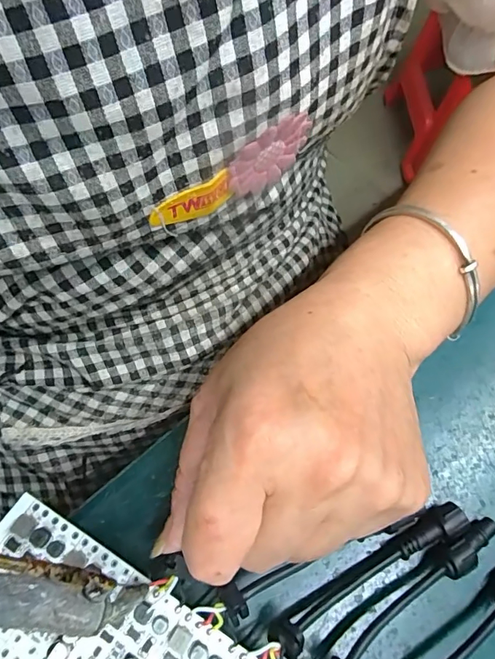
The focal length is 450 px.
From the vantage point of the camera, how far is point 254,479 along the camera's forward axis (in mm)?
126

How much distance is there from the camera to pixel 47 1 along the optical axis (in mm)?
118

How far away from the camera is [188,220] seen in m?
0.19

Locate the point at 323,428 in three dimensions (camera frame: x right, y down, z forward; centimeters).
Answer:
(2.2, 2.8, 12.6)

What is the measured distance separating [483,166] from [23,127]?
17.8 centimetres

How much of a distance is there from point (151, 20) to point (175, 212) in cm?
6.5

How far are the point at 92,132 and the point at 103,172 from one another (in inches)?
0.55

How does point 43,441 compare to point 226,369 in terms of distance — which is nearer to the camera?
point 226,369

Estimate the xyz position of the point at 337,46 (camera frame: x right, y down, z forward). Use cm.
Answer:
(3.2, -10.0, 16.3)

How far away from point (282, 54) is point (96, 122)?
2.50 inches

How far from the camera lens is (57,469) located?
27.1 centimetres

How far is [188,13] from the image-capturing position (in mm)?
129

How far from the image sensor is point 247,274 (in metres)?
0.27

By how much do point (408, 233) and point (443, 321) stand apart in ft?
0.13

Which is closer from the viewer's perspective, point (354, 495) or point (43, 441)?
point (354, 495)

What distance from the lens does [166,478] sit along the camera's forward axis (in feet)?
0.65

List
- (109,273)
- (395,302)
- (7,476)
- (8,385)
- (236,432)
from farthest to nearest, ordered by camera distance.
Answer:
(7,476) → (8,385) → (109,273) → (395,302) → (236,432)

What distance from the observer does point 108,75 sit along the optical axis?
0.13 metres

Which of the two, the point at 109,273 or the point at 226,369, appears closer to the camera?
the point at 226,369

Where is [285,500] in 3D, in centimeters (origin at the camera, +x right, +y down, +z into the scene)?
(1.1, 5.0, 12.9)

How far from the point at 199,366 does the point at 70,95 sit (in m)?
0.15

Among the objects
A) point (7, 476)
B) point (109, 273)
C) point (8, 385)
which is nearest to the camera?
point (109, 273)

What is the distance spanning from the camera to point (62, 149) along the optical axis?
0.14m
